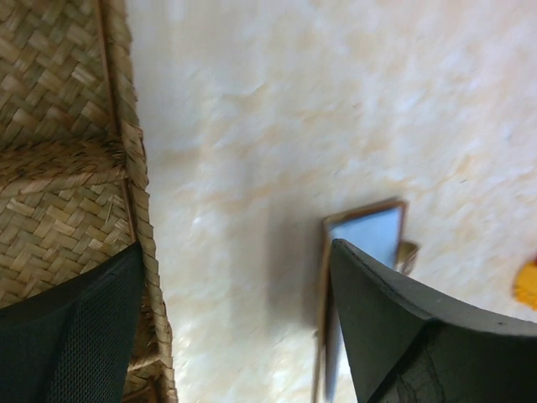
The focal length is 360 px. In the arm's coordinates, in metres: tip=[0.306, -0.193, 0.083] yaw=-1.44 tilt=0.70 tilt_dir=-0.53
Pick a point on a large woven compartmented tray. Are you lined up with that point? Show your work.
Large woven compartmented tray: at (33, 73)
Spot straight below the gripper: (187, 201)
Offset right in the picture ≈ -0.066 m
Offset up in the picture ≈ 0.068 m
Picture right, in the arm's axes = (cos(yaw), sin(yaw)) = (cos(-1.44), sin(-1.44)) = (0.130, -0.991)
Picture up, in the arm's axes = (-sin(yaw), cos(yaw)) = (0.991, 0.130)
Move = offset right * picture right + offset up * picture up = -0.066 * (0.130, -0.991) + 0.068 * (0.991, 0.130) = (0.059, 0.074) m
New position = tip + move = (0.306, -0.193) + (0.059, 0.074) = (0.365, -0.119) m
Length of the move = sqrt(0.059^2 + 0.074^2) = 0.095 m
Lined up (within 0.02 m)? 0.095 >= 0.02, so no
